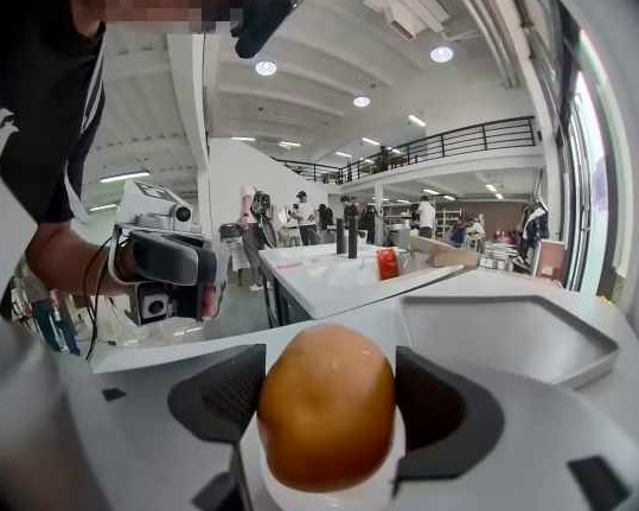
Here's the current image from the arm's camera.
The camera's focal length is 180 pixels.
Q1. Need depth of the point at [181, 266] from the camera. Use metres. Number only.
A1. 0.108

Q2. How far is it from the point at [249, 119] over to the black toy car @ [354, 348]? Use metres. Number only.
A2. no black toy car in this image

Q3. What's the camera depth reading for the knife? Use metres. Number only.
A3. no knife in view

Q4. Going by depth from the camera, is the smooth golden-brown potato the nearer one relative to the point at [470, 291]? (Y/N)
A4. Y

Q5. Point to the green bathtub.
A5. not found

